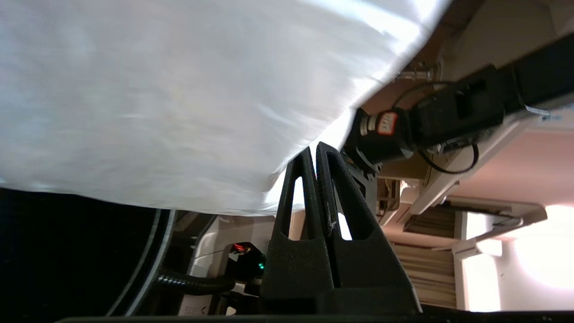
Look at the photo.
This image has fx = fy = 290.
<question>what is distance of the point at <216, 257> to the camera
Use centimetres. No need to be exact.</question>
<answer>About 43 centimetres from the camera.</answer>
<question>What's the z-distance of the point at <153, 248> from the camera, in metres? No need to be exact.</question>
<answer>Somewhere near 0.26 metres.</answer>
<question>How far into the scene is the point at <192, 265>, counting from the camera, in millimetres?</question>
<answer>Roughly 357 millimetres.</answer>
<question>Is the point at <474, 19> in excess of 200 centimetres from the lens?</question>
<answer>No</answer>
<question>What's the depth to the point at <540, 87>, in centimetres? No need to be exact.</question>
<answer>It's roughly 34 centimetres from the lens.</answer>
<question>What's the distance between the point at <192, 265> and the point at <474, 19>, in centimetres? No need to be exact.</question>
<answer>They're about 84 centimetres apart.</answer>
